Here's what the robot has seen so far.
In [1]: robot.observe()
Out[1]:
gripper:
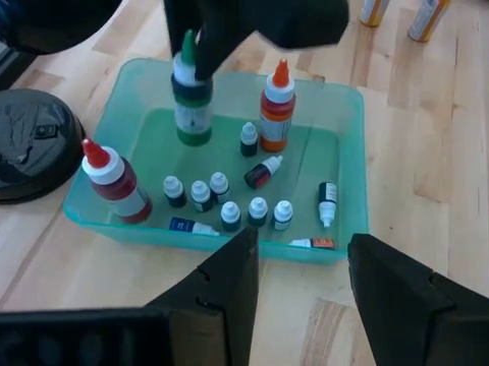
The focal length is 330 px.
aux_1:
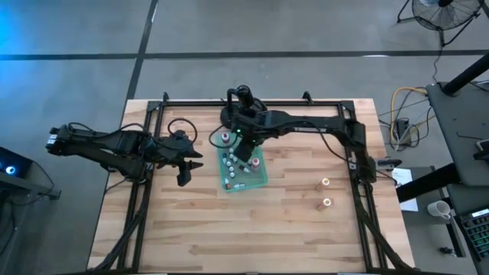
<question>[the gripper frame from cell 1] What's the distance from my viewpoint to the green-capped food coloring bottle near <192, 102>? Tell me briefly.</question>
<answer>Close to 0.273 m.</answer>
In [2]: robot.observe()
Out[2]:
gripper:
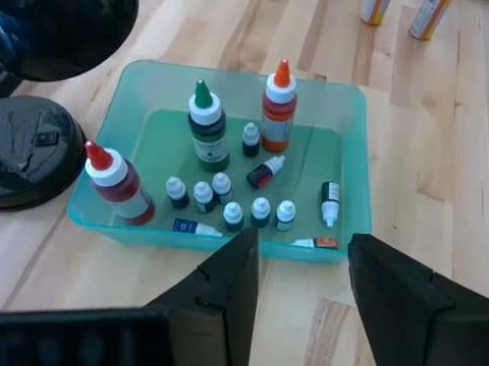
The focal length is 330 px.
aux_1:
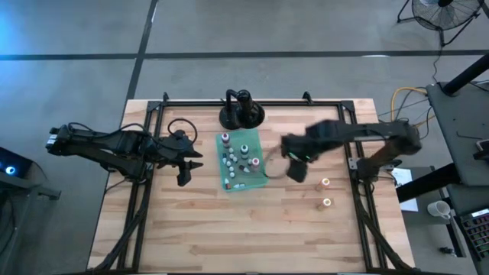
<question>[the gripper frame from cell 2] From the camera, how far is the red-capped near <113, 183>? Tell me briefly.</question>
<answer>Estimated at 0.256 m.</answer>
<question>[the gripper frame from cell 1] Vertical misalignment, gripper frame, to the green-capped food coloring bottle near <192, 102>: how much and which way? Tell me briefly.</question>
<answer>Looks like 0.028 m up.</answer>
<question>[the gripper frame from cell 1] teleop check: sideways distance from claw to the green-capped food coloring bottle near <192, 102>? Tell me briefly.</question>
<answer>Estimate: 0.082 m left.</answer>
